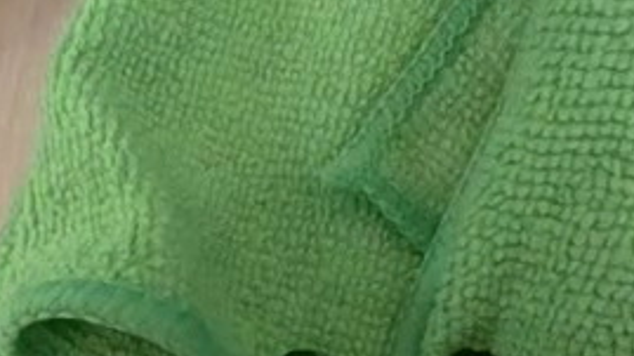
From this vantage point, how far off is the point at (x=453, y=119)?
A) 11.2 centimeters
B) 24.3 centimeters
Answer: A) 11.2 centimeters
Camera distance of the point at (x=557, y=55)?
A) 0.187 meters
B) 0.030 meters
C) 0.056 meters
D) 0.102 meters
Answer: D) 0.102 meters
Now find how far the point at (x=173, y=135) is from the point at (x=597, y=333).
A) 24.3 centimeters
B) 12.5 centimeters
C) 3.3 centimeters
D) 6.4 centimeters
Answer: D) 6.4 centimeters
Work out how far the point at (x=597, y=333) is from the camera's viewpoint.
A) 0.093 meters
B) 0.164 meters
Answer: A) 0.093 meters
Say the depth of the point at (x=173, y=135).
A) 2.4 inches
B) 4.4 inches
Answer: B) 4.4 inches
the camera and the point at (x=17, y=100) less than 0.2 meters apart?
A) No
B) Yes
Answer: B) Yes
